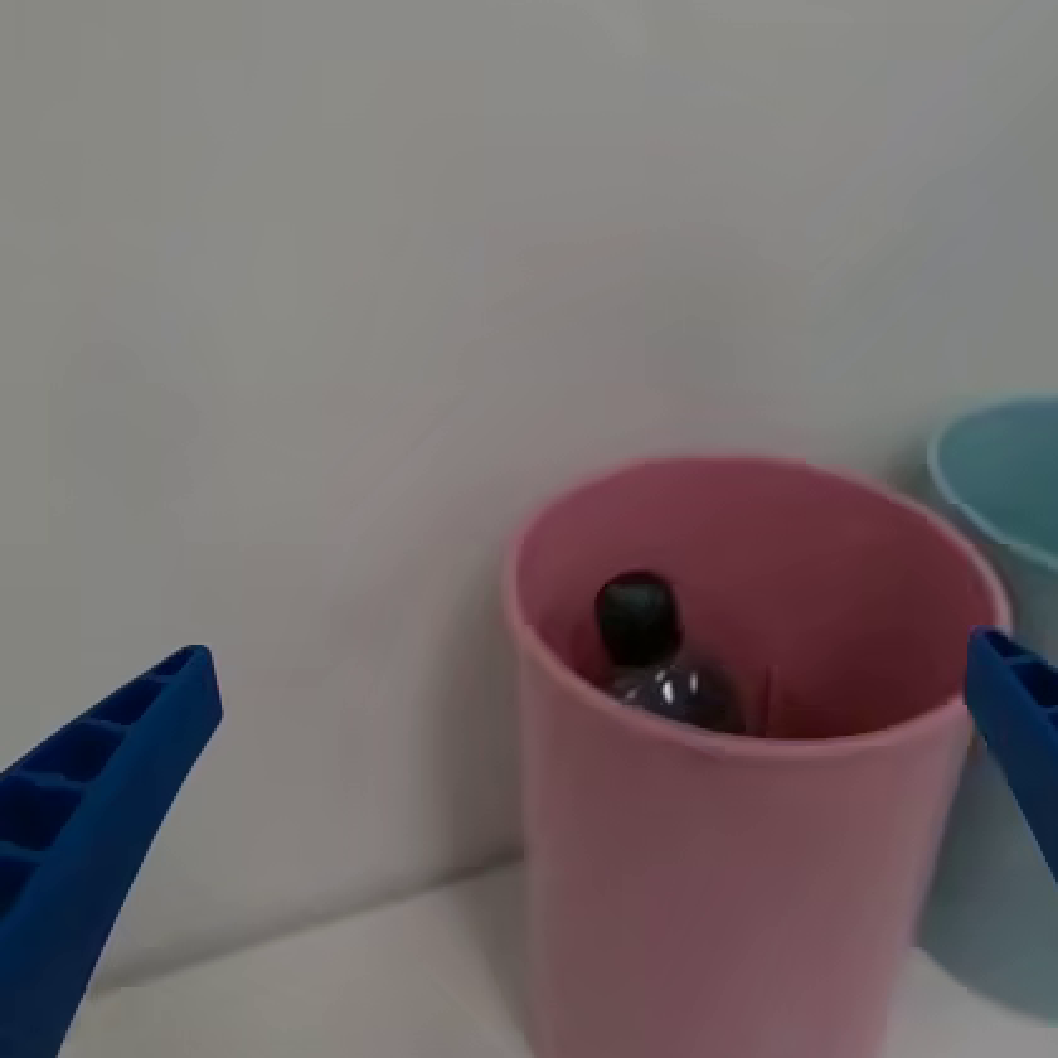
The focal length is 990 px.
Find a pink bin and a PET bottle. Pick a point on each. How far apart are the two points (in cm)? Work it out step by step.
Pink bin: at (729, 835), depth ≈ 27.6 cm
PET bottle: at (661, 663), depth ≈ 37.6 cm
Offset in the image plane ≈ 2.4 cm
Depth offset = 37.6 - 27.6 = 10.0 cm
Distance = √(offset in the image plane² + depth offset²) = √(2.4² + 10.0²) = 10.3 cm
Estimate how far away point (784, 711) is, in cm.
42.3
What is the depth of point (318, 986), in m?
0.418
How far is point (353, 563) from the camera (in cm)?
38.5
